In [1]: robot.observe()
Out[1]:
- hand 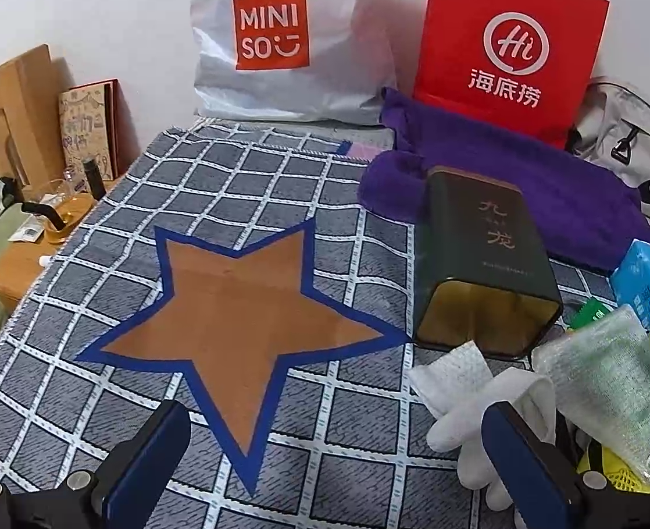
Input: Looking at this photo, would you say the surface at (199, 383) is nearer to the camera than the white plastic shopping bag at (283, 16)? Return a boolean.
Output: True
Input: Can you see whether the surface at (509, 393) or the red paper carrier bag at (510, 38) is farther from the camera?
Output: The red paper carrier bag at (510, 38)
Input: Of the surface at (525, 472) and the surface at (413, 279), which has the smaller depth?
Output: The surface at (525, 472)
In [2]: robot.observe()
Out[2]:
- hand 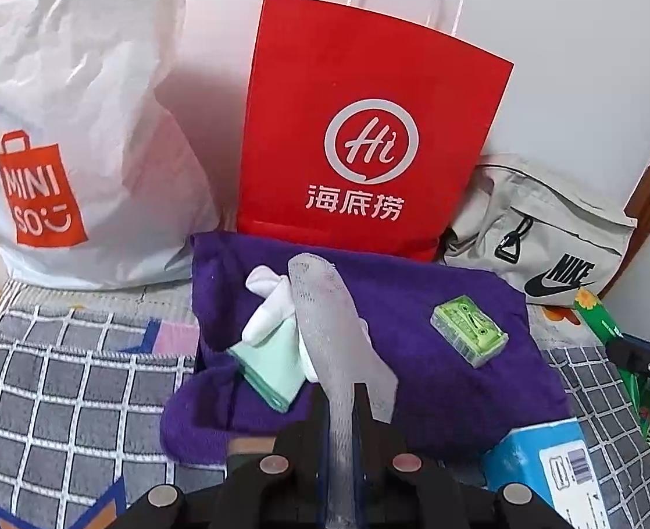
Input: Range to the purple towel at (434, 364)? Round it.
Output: About 0.33 m
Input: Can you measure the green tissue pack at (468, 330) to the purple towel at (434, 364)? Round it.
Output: About 0.05 m
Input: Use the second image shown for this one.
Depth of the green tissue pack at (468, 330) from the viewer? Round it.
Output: About 0.33 m
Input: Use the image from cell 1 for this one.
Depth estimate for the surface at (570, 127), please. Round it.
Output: About 0.38 m
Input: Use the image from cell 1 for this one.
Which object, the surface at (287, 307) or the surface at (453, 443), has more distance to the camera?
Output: The surface at (287, 307)
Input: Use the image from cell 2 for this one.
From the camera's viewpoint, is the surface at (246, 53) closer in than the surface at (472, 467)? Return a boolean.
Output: False
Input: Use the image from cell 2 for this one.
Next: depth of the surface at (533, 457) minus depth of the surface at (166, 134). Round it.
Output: About -0.05 m
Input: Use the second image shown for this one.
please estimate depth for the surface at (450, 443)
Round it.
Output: About 0.23 m
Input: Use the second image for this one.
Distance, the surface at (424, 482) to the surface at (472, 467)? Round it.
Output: About 0.25 m
